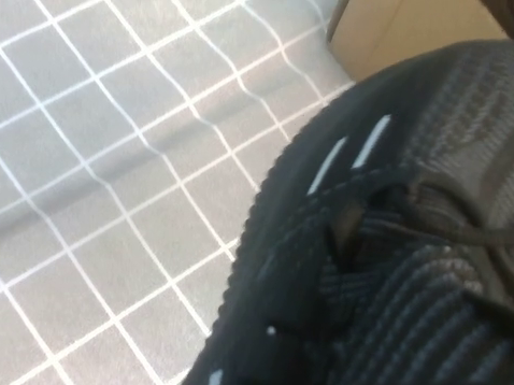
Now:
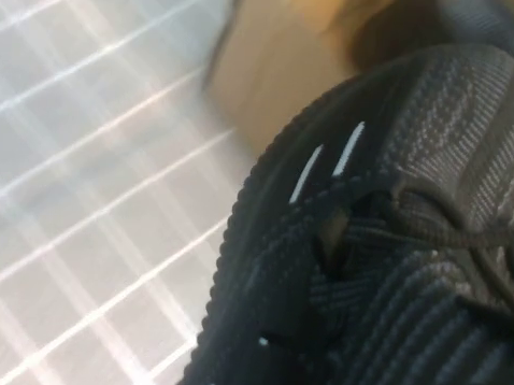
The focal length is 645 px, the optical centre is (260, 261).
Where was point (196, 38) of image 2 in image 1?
out of view
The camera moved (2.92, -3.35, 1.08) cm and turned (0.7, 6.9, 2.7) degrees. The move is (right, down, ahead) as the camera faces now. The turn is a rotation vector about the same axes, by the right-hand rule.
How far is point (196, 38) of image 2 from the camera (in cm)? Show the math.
Match in image 1: out of view, so can't triangulate
Depth by eye ~ 45.6 cm
